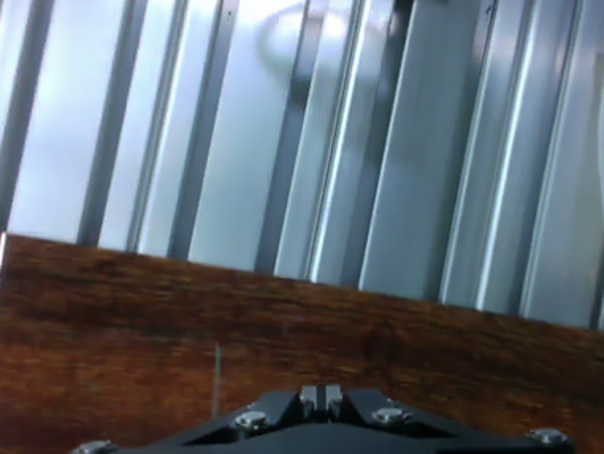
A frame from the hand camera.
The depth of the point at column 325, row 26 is 33.1 cm.
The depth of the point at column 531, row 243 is 33.7 cm.
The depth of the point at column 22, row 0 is 32.4 cm.
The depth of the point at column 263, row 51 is 33.0 cm.
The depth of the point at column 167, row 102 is 32.9 cm.
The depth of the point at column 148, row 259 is 32.8 cm.
